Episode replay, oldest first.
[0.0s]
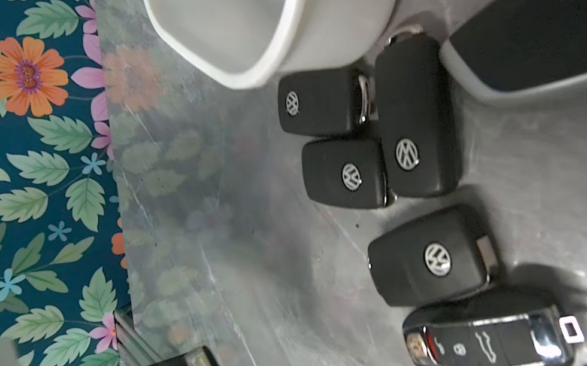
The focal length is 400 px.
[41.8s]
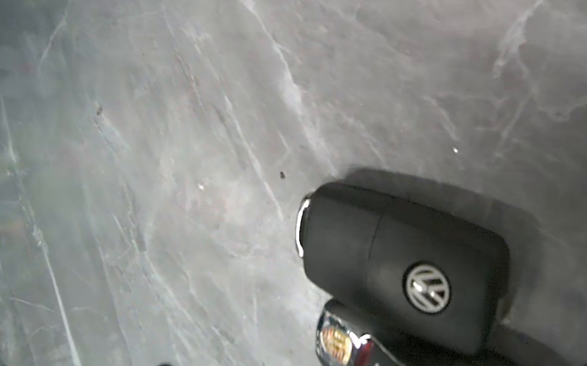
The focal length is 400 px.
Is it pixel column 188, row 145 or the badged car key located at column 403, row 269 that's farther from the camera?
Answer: Pixel column 188, row 145.
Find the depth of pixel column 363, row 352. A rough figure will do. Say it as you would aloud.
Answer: Twelve centimetres.
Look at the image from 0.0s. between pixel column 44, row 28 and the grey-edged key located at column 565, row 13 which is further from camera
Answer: Pixel column 44, row 28.
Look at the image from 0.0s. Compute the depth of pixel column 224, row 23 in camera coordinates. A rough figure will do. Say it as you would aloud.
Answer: Twenty-three centimetres.
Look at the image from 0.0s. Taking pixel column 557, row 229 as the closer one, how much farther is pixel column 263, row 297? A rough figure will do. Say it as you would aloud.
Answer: Eighteen centimetres.
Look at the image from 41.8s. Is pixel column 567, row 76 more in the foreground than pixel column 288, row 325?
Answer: Yes.
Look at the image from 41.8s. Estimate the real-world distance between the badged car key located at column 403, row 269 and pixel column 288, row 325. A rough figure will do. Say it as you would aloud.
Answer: Seven centimetres.
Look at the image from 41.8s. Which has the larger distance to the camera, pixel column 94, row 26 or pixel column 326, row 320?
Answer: Pixel column 94, row 26.
